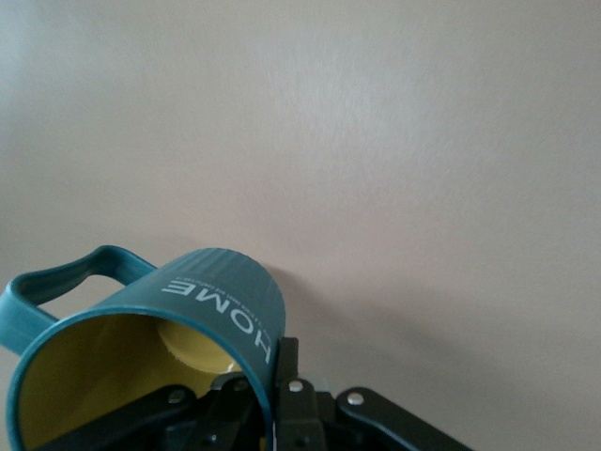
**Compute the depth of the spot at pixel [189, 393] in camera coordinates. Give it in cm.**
I'd say 11.3 centimeters.

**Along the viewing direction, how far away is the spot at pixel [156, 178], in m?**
It's about 0.274 meters away.

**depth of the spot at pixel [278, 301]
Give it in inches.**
Estimated at 6.9 inches.

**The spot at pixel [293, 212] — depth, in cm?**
About 25.4 centimeters from the camera.

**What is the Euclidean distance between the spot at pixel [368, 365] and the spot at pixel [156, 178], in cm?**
20.6 centimeters

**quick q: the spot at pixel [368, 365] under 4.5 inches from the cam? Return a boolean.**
False

